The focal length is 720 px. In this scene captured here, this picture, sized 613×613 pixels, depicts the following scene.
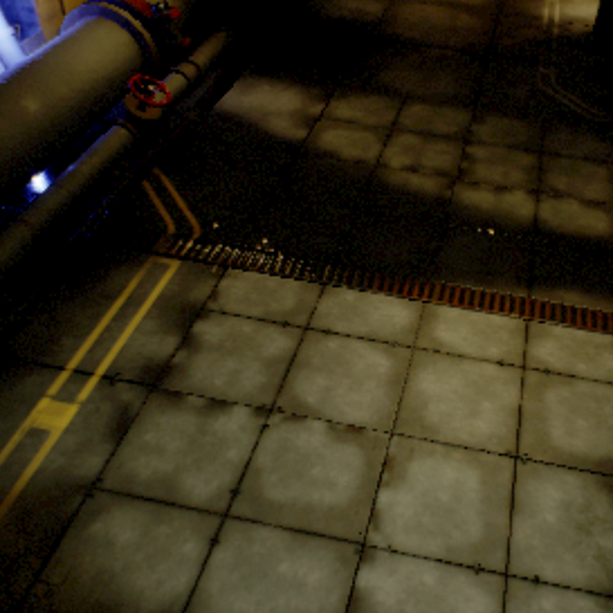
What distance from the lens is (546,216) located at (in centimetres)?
596

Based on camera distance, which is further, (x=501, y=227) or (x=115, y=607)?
(x=501, y=227)

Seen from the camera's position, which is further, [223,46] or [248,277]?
[223,46]

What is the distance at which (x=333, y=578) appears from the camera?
363cm

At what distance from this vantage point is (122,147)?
6.38 m

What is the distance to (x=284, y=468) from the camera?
4138mm

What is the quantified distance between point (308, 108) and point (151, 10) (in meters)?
1.78

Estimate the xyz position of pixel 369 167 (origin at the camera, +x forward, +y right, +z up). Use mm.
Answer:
(6580, 611, 1284)

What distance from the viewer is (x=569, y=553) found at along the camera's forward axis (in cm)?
365

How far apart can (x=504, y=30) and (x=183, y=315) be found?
6484mm

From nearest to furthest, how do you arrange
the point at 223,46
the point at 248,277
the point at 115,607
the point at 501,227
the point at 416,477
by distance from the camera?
the point at 115,607 < the point at 416,477 < the point at 248,277 < the point at 501,227 < the point at 223,46

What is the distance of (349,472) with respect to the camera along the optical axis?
409 cm

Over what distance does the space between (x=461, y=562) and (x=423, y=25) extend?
753 centimetres

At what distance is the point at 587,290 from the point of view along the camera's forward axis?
5225 mm

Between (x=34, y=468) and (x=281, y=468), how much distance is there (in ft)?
4.41

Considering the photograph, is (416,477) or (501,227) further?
(501,227)

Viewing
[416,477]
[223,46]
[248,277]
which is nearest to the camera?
[416,477]

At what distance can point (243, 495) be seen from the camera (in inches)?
158

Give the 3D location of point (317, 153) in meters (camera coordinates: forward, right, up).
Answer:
(6.76, 0.14, 1.43)

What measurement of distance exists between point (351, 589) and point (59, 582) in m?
1.41

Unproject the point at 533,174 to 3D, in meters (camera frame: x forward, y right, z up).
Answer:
(6.48, 2.14, 1.24)

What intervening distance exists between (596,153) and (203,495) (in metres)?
5.06

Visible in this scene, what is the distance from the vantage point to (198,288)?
17.5 ft
